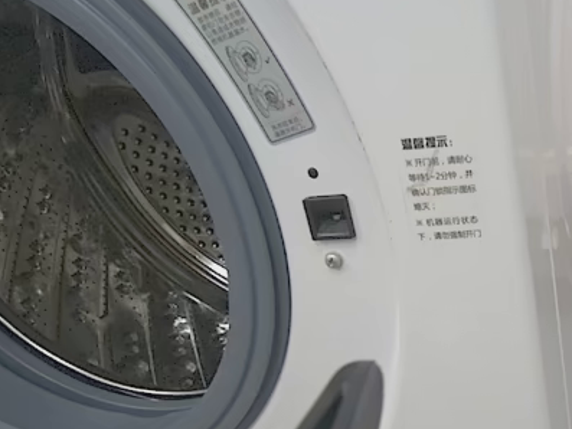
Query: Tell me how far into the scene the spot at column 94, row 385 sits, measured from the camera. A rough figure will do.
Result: Around 0.55 metres.
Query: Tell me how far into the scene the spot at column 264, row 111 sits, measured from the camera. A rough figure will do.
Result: Around 0.33 metres.
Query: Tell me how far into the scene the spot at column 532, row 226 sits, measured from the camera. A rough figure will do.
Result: Around 0.29 metres.
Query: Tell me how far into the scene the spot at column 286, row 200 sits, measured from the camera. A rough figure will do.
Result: Around 0.35 metres.
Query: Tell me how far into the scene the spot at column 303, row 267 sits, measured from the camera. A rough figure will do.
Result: Around 0.36 metres.
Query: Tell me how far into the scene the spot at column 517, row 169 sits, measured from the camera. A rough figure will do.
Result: Around 0.27 metres.
